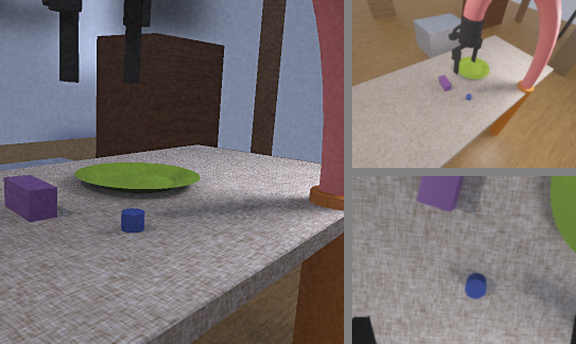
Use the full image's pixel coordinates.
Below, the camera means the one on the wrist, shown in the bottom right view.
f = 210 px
How far apart are the fingertips and the cylinder?
Options: 159 millimeters | 324 millimeters
Answer: 159 millimeters
